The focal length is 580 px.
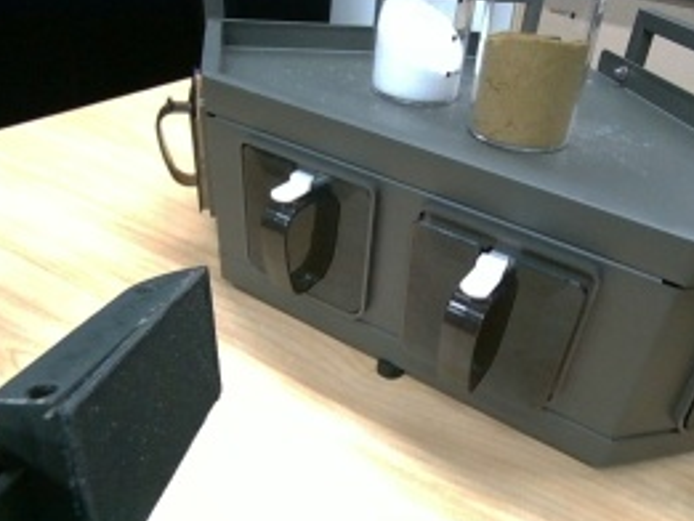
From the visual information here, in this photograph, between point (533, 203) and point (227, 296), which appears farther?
point (227, 296)

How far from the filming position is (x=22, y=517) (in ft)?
0.22

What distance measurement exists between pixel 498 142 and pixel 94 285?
9.53 inches

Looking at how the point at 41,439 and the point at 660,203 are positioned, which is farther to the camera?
the point at 660,203

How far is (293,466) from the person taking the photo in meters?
0.26

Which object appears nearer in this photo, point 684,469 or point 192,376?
point 192,376

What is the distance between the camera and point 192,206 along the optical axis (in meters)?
0.43

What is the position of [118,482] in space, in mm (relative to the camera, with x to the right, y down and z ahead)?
(-27, 26, 72)

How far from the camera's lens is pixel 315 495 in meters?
0.25

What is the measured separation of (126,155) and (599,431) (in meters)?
0.42

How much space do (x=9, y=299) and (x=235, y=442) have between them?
158 millimetres

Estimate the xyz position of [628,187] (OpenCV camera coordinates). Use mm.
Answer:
(148, -38, 287)

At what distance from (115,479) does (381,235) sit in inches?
8.27

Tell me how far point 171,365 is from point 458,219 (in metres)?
0.18

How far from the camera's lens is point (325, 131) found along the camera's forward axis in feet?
0.88

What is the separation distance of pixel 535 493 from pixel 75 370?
0.761 feet

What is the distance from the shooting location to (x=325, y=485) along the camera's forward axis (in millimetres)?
251

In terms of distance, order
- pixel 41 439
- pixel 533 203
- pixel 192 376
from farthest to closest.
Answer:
pixel 533 203, pixel 192 376, pixel 41 439

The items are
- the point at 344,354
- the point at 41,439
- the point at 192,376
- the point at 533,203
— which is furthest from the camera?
the point at 344,354

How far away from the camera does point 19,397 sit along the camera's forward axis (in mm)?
64

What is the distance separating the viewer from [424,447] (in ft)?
0.88

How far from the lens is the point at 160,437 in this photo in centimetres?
8.2

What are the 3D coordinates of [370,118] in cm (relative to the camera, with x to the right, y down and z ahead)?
(1.5, -8.3, 33.9)
